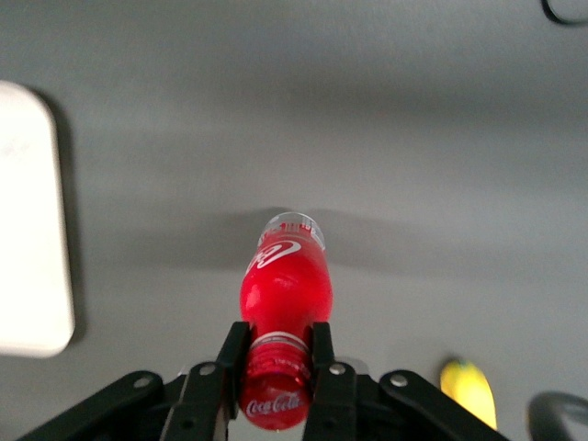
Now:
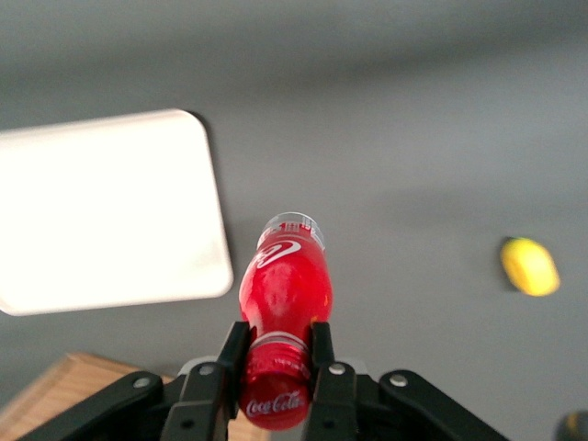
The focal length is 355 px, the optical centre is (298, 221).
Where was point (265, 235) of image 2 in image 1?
moved
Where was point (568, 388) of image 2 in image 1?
out of view
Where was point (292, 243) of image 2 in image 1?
moved
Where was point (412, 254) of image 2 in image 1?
hidden
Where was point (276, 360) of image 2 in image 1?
moved
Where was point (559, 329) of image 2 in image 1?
out of view
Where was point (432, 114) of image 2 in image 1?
[394, 176]
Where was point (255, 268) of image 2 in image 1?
moved
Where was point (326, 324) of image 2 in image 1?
on the gripper
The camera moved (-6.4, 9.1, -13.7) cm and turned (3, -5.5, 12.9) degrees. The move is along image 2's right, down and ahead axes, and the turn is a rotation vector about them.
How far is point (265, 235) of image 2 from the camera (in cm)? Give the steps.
Match in image 1: it moved, so can't triangulate
Estimated depth ≈ 20.2 cm
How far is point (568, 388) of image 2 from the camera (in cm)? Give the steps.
Match in image 1: out of view, so can't triangulate
Estimated depth ≈ 55.7 cm
